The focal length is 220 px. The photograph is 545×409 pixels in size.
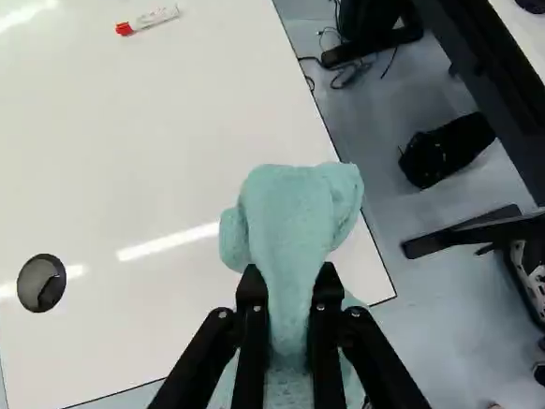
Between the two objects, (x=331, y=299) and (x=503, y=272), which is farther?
(x=503, y=272)

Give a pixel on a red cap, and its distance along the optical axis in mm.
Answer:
[124, 29], 436 mm

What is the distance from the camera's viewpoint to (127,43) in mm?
442

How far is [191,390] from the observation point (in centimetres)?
8.8

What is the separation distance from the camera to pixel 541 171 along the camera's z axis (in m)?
0.41

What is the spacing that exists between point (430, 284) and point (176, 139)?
116.3cm

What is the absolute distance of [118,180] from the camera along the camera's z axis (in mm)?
381

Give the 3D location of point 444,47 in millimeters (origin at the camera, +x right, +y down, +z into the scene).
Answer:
(440, -403, 557)

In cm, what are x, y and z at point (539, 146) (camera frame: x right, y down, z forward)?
(52.2, -11.5, 39.6)

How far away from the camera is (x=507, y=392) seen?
32.46 inches

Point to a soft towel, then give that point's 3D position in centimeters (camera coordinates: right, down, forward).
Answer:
(298, 213), at (1.5, 0.6, 12.8)

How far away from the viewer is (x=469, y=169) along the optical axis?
1.08 m

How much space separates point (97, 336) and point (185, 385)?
343 millimetres

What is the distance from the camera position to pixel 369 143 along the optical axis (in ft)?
3.82

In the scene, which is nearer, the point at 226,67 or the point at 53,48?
the point at 226,67

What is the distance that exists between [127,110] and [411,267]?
116.9 cm

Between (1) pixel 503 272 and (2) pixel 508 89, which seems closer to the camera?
(2) pixel 508 89

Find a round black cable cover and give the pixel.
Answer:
(41, 284)

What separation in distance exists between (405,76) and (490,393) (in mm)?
1605

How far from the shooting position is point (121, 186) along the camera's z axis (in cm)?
37.7
